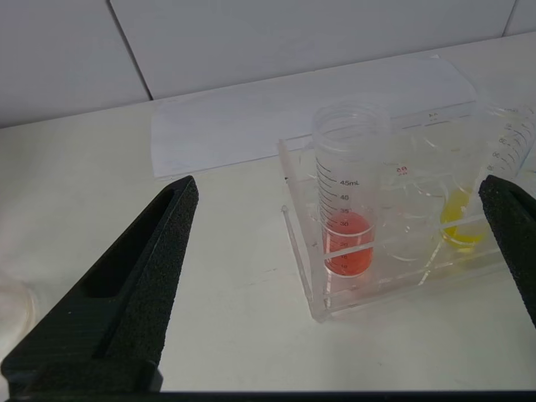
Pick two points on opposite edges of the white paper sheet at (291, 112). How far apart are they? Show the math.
Physical span ≈ 30.7 cm
Edges: (151, 141), (464, 78)
Span in the image = √((464 − 151)² + (141 − 78)²) = 319 px
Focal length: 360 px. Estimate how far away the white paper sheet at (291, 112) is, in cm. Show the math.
Depth = focal length × physical span ÷ span in the image = 360 × 30.7 ÷ 319 = 34.6 cm
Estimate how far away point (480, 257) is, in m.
0.239
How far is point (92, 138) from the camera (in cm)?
32.7
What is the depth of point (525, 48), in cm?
39.5
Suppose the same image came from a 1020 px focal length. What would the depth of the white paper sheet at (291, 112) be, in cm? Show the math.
Depth = focal length × physical span ÷ span in the image = 1020 × 30.7 ÷ 319 = 98.2 cm
